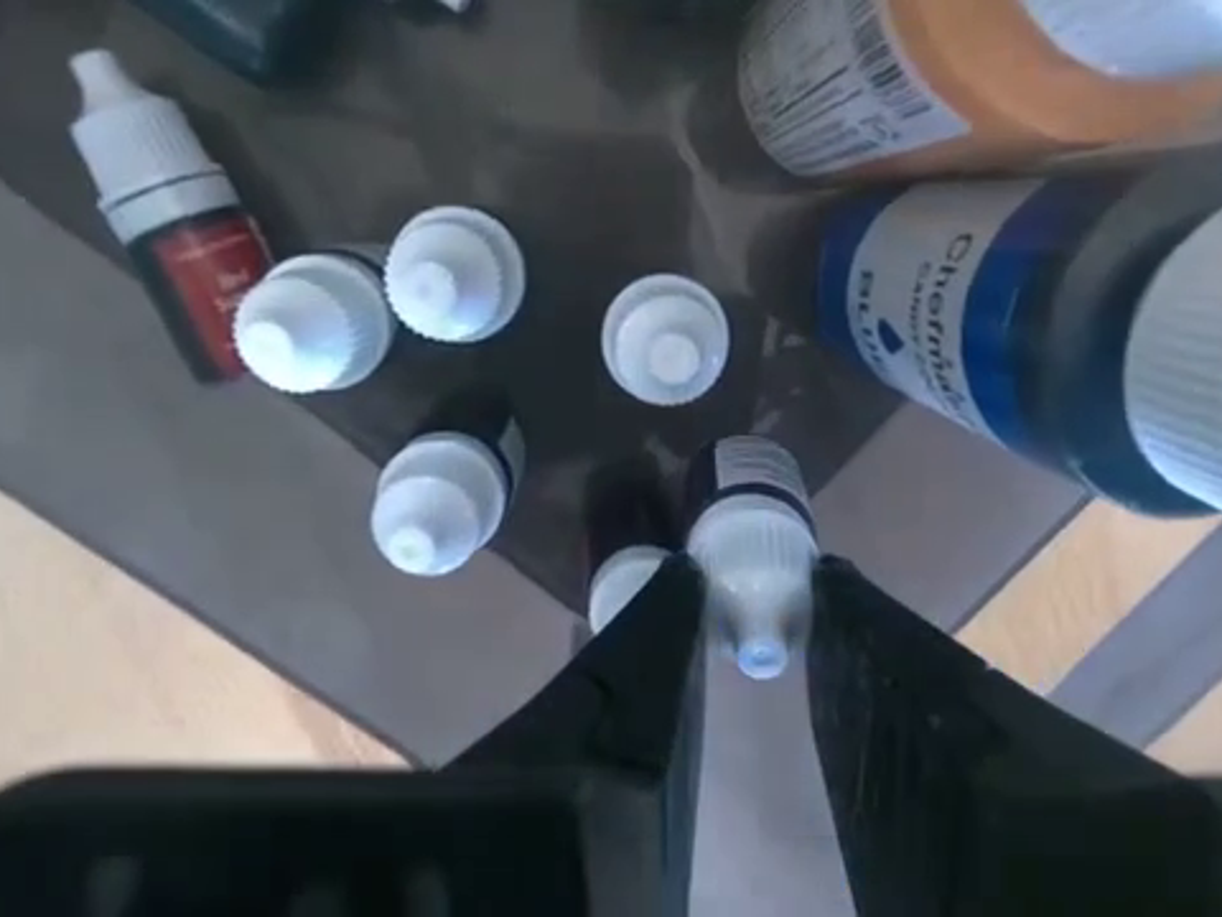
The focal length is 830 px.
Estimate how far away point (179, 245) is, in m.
0.118
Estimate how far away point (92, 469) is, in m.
0.145
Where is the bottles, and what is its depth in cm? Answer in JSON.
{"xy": [446, 271], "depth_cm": 9.6}
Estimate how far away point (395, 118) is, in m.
0.133
